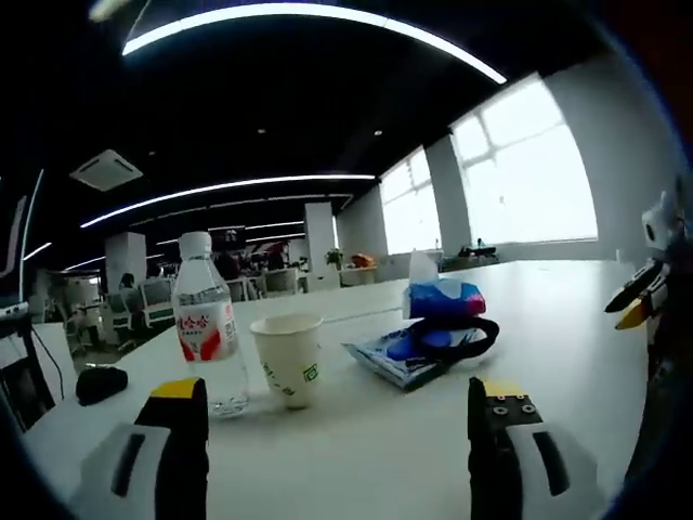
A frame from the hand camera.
(1) Compute the depth of pixel (402, 397) in camera coordinates.
Solution: 8.0 in
(2) Next, the distance between pixel (391, 100) and pixel (239, 233).
Solution: 121.1 in
(3) how far away is pixel (239, 233) from the camera in this shot
Solution: 136.2 in
(4) what depth is pixel (218, 375) at
Solution: 6.7 in
